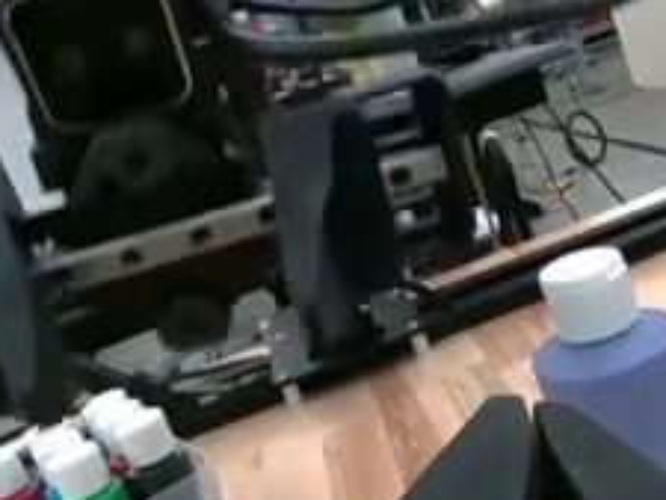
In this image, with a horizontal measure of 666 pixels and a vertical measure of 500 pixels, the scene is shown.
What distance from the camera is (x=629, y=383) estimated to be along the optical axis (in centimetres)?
33.3

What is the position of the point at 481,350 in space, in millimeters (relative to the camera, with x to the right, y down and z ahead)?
(113, 76, 712)

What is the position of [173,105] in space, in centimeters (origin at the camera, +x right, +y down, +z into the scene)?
(-4.7, -4.3, 29.7)

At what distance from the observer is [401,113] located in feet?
0.950

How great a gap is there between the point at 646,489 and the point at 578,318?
0.891 ft

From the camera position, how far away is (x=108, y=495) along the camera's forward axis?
0.505 m

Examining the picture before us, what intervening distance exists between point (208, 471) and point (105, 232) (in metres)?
0.267

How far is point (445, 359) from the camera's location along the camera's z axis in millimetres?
729

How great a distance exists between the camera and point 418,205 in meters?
0.301

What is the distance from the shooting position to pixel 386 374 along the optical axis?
750mm

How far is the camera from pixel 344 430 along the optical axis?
677mm

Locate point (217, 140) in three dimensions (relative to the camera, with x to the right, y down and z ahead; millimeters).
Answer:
(-34, -33, 300)

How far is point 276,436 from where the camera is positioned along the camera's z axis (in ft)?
2.338

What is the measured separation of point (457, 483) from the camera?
0.079m

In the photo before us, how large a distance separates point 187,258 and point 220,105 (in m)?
0.048
